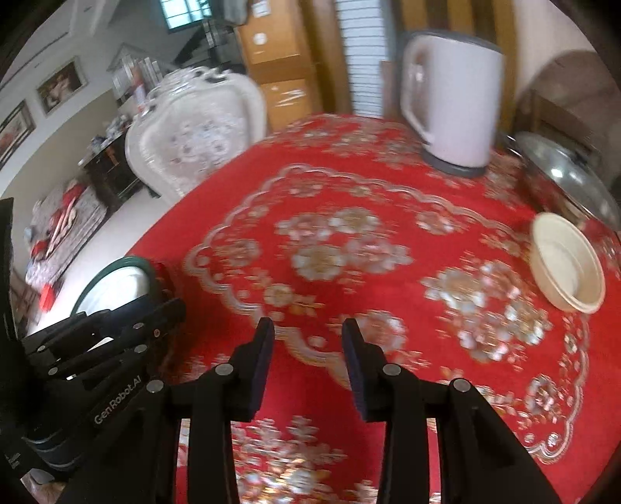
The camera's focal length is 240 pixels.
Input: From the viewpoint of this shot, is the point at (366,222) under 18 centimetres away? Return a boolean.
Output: False
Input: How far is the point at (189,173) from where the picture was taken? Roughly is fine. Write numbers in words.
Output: Seventy centimetres.
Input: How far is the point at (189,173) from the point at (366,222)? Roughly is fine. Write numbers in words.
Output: Sixty-eight centimetres.
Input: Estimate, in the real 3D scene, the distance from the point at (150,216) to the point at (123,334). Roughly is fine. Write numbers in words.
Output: Two hundred thirty-eight centimetres.
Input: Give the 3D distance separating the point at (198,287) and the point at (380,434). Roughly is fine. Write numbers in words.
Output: Twenty-six centimetres.
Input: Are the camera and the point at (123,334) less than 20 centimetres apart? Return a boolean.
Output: True
